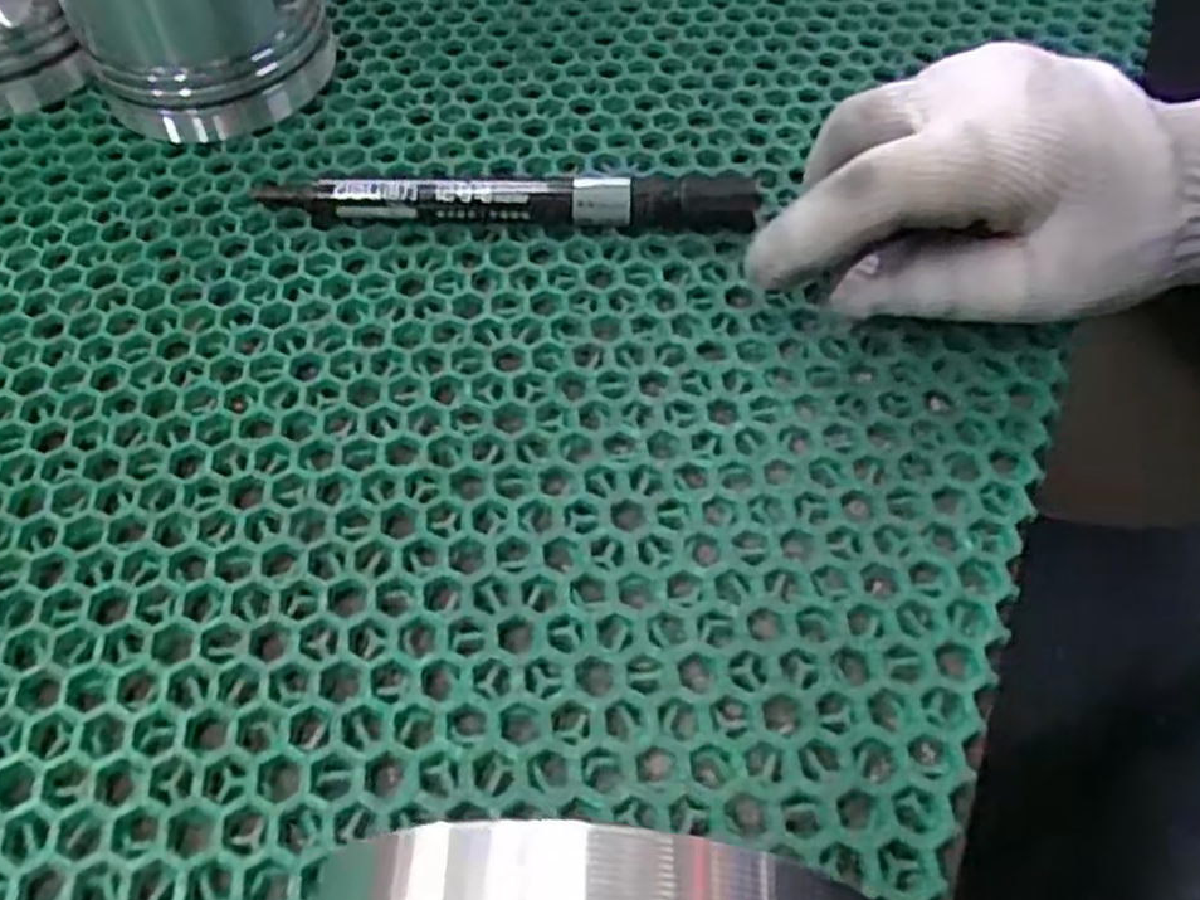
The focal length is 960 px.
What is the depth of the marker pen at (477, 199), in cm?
31.4
